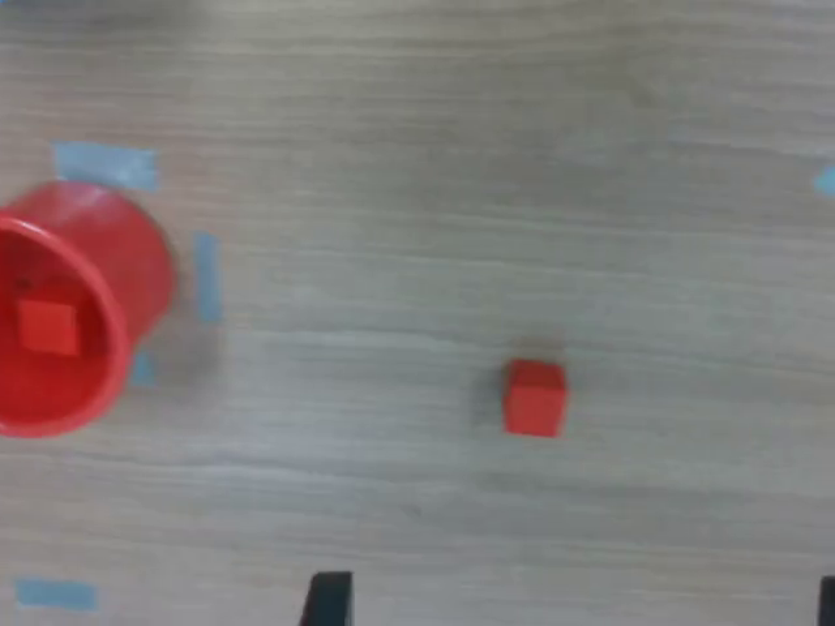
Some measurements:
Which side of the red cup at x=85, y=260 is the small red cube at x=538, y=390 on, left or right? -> Right.
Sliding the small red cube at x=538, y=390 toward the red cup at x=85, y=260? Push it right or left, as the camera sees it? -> Left.
